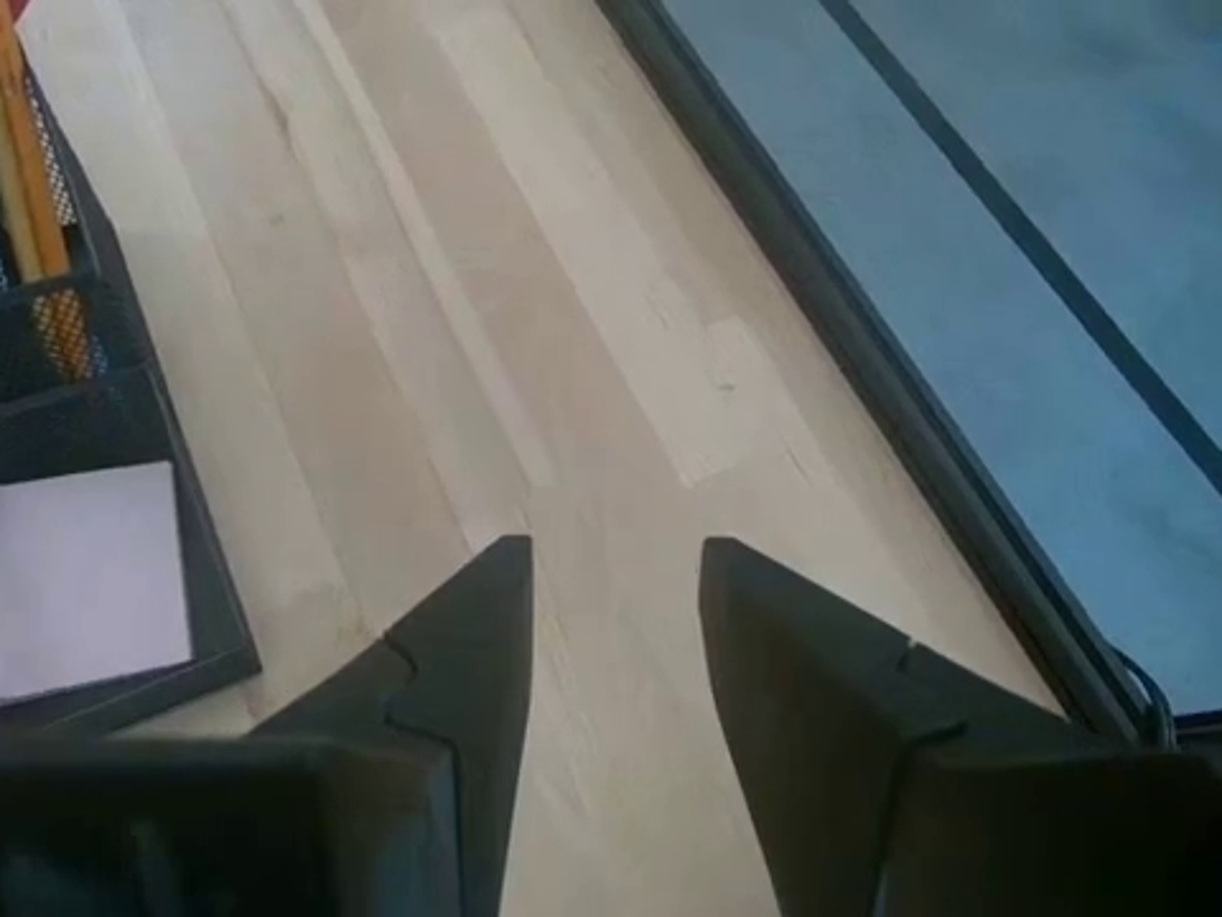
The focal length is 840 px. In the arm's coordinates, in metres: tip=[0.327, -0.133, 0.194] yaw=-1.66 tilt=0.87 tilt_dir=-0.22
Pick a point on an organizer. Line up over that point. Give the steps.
Organizer: pixel (44, 408)
Going straight down, the gripper lands at: (477, 784)
Error right in the picture ~ -0.150 m
Error up in the picture ~ 0.104 m
Picture right, in the arm's axes = (cos(yaw), sin(yaw)) = (cos(-1.66), sin(-1.66)) = (-0.089, -0.996)
Picture up, in the arm's axes = (-sin(yaw), cos(yaw)) = (0.996, -0.089)
Move = error right * picture right + error up * picture up = -0.150 * (-0.089, -0.996) + 0.104 * (0.996, -0.089) = (0.117, 0.140) m
Goal = tip + move = (0.327, -0.133) + (0.117, 0.140) = (0.444, 0.007) m
Length of the move = sqrt(0.117**2 + 0.140**2) = 0.182 m
Lined up to begin with (within 0.02 m)? 0.182 >= 0.02, so no
